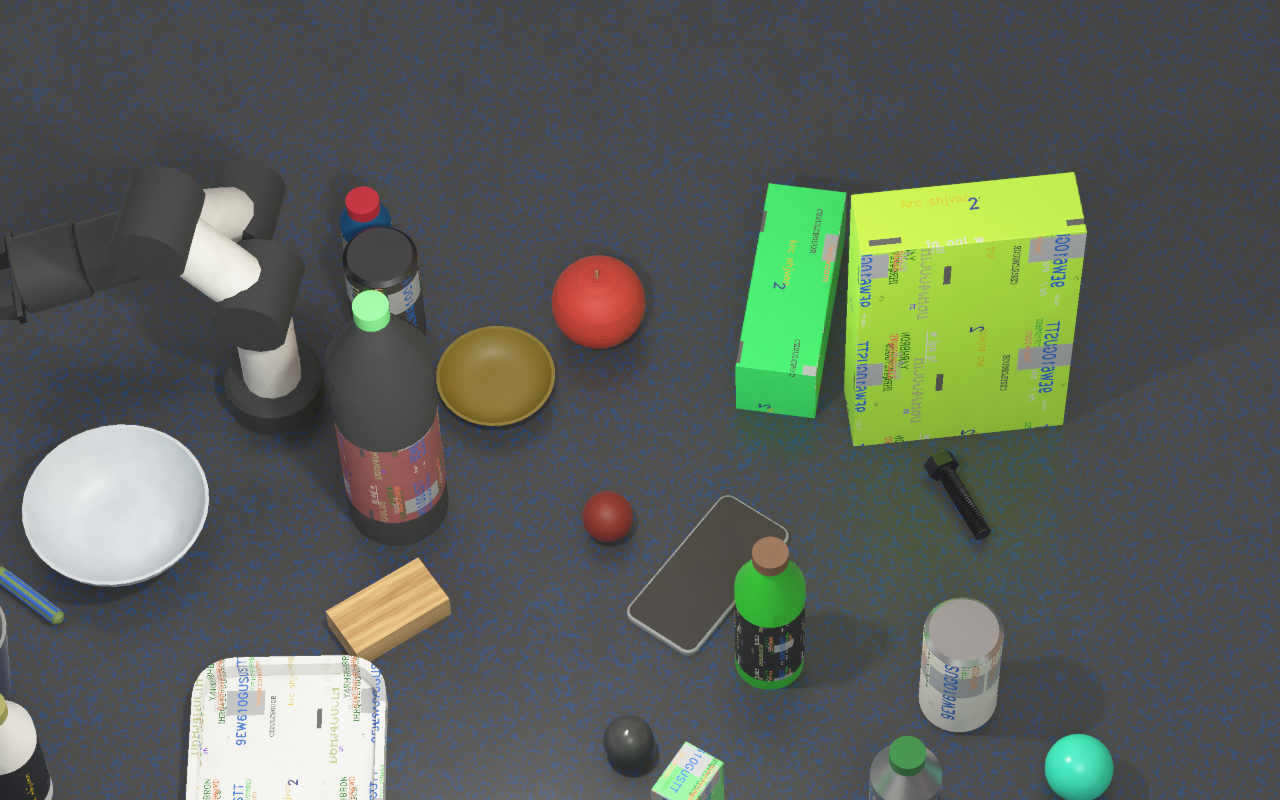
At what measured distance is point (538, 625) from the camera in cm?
343.7

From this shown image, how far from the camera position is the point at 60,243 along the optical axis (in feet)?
11.453

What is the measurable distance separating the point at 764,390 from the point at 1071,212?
36.5cm

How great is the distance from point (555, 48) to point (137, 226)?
59.0 cm

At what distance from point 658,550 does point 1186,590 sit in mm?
457

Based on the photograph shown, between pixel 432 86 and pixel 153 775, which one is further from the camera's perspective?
pixel 432 86

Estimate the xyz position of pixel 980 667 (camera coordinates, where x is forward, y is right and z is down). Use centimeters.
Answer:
(327.7, 27.9, 22.0)

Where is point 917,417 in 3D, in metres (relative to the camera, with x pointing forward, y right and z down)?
(3.497, 0.243, 0.015)

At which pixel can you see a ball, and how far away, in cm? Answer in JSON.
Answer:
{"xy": [1079, 767], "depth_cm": 329.2}

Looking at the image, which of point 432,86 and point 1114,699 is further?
point 432,86

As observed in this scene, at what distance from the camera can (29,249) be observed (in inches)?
137.52

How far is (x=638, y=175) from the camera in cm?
369.2

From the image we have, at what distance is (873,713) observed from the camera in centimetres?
338.4

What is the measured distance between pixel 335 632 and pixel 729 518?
35.7cm

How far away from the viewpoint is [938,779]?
3248mm

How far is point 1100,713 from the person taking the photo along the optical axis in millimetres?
3379

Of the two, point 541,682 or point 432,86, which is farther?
point 432,86

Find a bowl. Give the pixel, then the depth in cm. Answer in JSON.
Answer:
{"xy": [115, 505], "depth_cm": 350.8}

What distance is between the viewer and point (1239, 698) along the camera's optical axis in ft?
11.101
